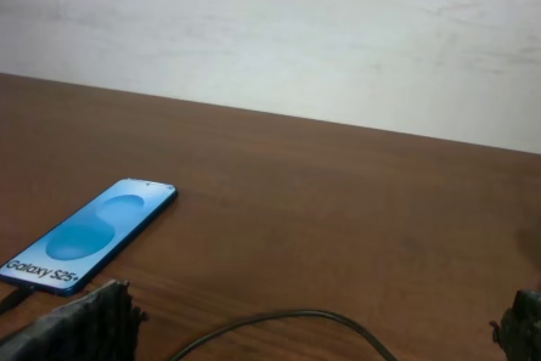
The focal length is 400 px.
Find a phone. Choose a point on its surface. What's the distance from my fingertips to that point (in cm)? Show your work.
Where the fingertips would meet: pixel (322, 305), depth: about 9.5 cm
Phone: pixel (57, 264), depth: about 32.6 cm
Ahead = object depth - fingertip depth = 32.6 - 9.5 = 23.1 cm
Right of the fingertips: about -22.2 cm
Down from the fingertips: about 5.2 cm
Straight-line distance = sqrt(ahead^2 + right^2 + down^2) = sqrt(23.1^2 + (-22.2)^2 + 5.2^2) = 32.5 cm
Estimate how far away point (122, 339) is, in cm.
8.9
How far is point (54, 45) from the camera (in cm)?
72.5
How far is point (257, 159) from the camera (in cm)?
52.4
